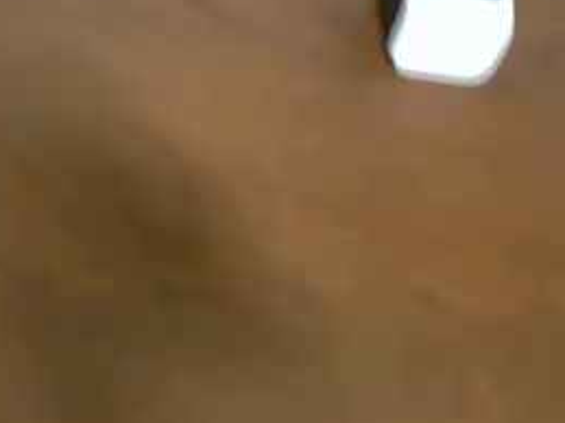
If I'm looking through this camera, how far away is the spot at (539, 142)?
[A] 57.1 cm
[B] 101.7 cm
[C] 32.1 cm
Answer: A
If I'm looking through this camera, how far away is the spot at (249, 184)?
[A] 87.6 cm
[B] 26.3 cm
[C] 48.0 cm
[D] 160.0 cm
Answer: C
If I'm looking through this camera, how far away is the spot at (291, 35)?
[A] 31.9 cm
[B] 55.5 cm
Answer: B
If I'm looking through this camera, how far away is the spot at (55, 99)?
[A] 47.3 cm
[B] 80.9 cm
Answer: A
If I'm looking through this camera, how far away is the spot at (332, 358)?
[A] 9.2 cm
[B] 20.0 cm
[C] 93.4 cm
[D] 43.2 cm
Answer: D
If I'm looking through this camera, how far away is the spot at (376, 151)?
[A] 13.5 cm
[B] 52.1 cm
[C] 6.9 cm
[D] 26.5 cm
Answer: B
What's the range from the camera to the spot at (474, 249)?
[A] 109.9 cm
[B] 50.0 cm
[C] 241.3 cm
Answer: B
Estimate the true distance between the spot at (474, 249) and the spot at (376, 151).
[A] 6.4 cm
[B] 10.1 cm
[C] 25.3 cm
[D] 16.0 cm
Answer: B
